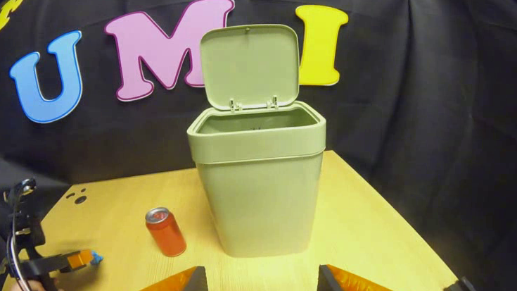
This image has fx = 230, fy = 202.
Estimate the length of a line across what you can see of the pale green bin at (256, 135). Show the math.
Physical span ≈ 18.4 cm
Opposite edges: (188, 140), (325, 140)
Span in pixels = 325 - 188 = 137 px
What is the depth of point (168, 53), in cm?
47.2
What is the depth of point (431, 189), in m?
0.623
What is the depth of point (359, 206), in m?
0.532
